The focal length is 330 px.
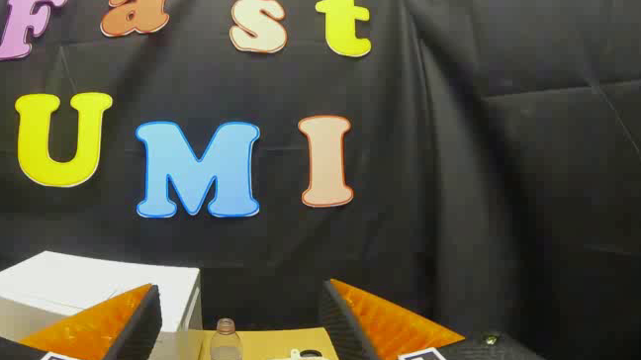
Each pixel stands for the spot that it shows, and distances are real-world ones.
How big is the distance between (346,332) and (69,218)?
35.98 inches

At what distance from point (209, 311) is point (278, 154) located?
567 mm

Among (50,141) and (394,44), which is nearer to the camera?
(50,141)

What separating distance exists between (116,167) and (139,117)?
177mm

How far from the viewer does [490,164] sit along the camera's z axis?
75.9 cm

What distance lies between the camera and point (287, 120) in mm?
896

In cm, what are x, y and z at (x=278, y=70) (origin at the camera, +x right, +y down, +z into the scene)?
(-11.4, -36.9, 88.9)

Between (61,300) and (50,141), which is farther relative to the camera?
(50,141)

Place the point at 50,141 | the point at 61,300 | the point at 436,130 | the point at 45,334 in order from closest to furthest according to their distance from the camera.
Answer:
the point at 45,334, the point at 61,300, the point at 50,141, the point at 436,130

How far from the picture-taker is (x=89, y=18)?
67.2cm

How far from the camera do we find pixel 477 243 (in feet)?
2.52

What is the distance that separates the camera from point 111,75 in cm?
71.3

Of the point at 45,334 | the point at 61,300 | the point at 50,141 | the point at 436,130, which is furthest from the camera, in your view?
the point at 436,130

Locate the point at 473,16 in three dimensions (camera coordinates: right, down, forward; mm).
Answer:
(500, -518, 753)

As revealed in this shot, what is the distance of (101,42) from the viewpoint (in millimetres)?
692

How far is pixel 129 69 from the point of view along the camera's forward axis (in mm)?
732

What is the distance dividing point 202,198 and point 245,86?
384 mm

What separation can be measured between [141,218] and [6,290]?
1.540 feet

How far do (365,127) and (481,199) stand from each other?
433 millimetres

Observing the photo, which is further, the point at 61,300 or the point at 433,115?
the point at 433,115

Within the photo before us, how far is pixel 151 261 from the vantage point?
78.0cm

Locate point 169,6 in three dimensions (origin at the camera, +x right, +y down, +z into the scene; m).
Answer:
(-0.435, -0.616, 0.762)

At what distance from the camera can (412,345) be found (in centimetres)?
9.8
